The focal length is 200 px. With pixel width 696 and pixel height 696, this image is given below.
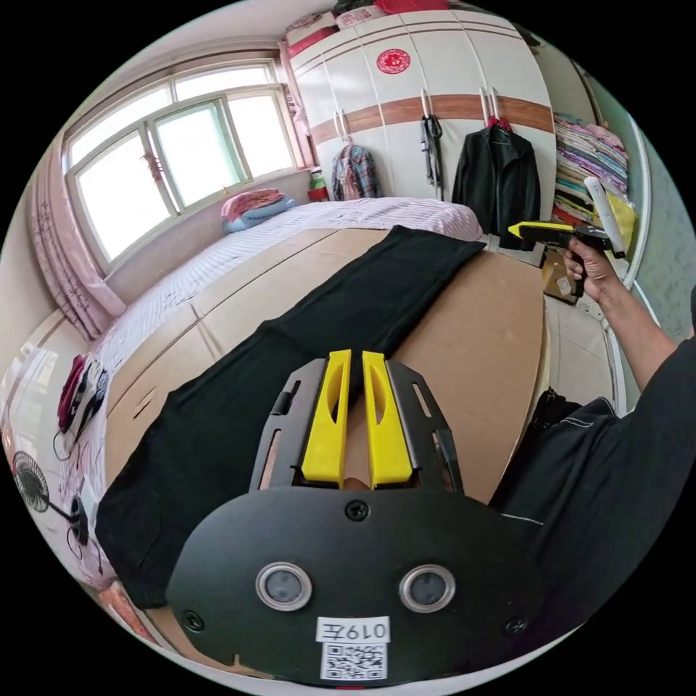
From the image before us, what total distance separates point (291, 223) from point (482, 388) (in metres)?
2.041

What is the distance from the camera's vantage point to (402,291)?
515mm

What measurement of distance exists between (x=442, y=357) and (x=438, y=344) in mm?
37

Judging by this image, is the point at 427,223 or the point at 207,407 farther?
the point at 427,223

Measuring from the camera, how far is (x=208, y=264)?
1471 mm

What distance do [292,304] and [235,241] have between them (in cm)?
190.1

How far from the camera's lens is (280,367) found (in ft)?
1.404

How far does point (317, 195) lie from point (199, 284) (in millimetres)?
3175

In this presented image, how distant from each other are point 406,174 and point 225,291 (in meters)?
2.780

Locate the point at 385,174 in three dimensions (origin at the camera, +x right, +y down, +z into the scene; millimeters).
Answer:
(509, -2550, 2206)

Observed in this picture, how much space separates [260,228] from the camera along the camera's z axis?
6.214 ft

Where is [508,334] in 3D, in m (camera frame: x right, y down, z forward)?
(0.365, -0.045, 0.384)

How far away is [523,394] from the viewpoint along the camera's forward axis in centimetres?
29.2

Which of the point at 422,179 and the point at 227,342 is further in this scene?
the point at 422,179

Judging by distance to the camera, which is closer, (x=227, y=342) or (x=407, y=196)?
(x=227, y=342)

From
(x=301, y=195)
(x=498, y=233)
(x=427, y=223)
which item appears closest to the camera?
(x=427, y=223)

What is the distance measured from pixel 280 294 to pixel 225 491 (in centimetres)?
58.9

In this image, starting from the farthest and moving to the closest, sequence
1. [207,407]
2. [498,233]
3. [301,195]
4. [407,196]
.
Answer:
[301,195] > [407,196] > [498,233] > [207,407]

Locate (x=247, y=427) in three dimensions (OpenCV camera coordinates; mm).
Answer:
(-196, 140, 349)

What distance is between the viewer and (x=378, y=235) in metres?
0.860

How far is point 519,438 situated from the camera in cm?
24.9

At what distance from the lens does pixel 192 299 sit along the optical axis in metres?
0.894

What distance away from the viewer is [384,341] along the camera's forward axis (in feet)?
1.340
